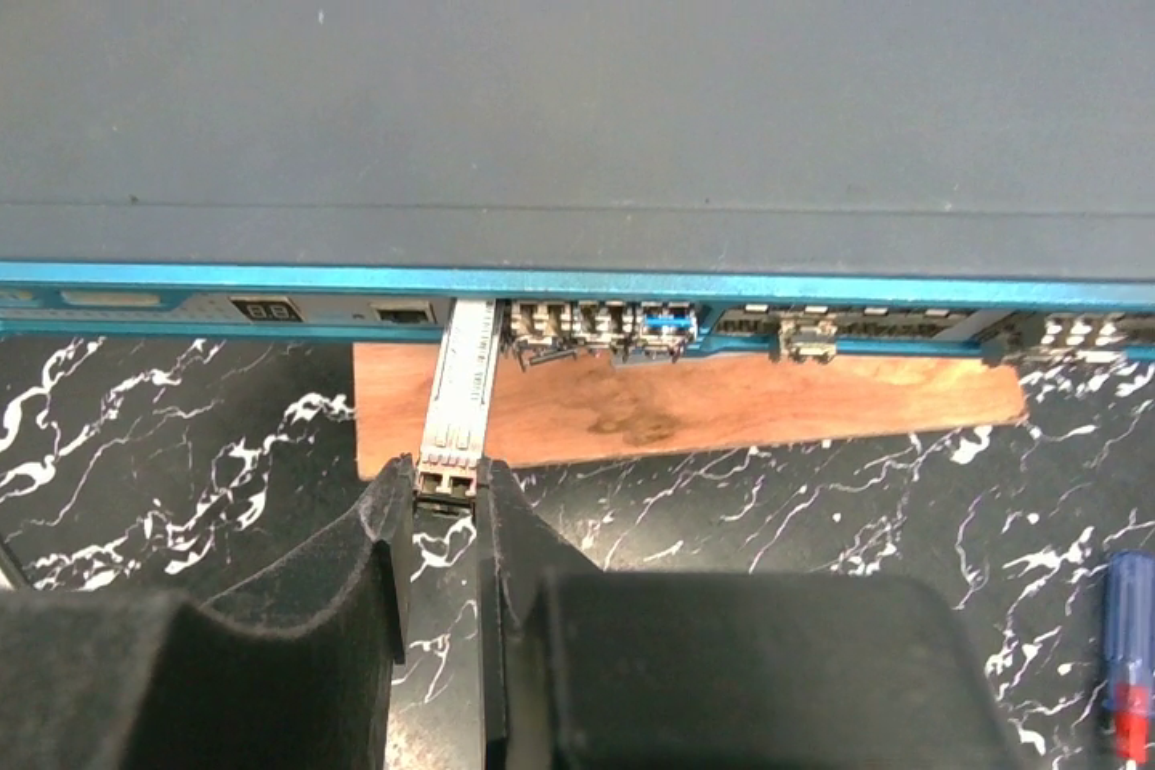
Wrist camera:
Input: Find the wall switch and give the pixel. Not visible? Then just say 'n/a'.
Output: n/a
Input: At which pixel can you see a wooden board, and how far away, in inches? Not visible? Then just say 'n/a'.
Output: (700, 401), 18 inches
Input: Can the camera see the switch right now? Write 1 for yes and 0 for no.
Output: 1
